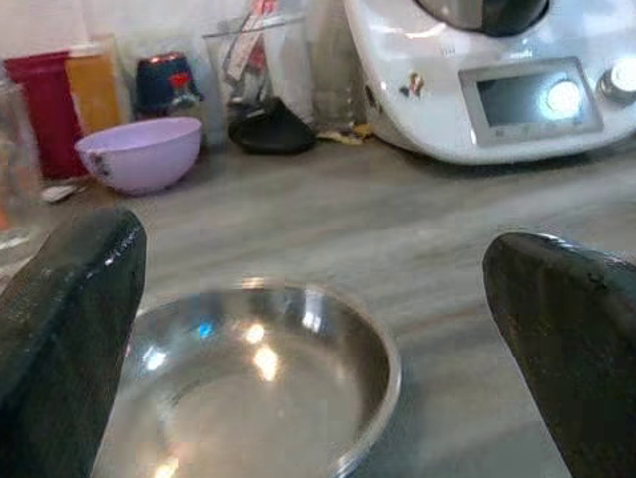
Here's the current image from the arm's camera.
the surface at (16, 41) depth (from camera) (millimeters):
698
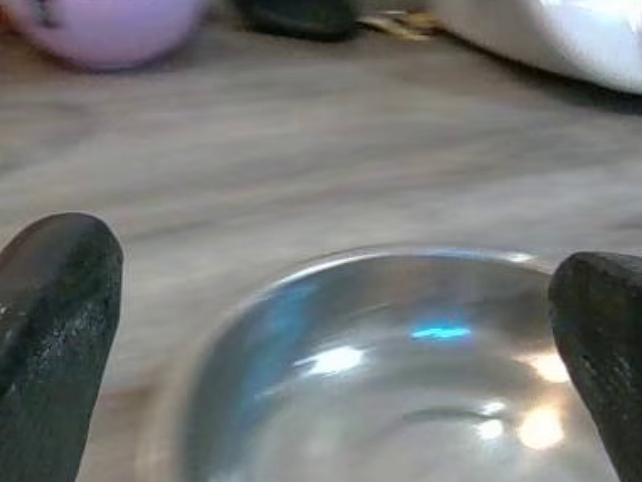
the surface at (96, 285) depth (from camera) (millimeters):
88
